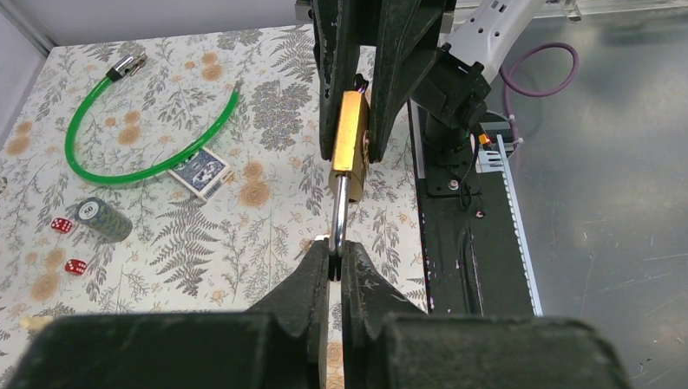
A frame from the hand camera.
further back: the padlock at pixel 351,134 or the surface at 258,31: The surface at 258,31
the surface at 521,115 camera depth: 57.2 centimeters
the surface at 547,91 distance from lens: 54.9 centimeters
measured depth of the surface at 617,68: 59.9 centimeters
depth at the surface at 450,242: 48.5 centimeters
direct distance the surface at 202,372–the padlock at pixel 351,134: 10.5 centimeters
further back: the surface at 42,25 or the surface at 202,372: The surface at 42,25
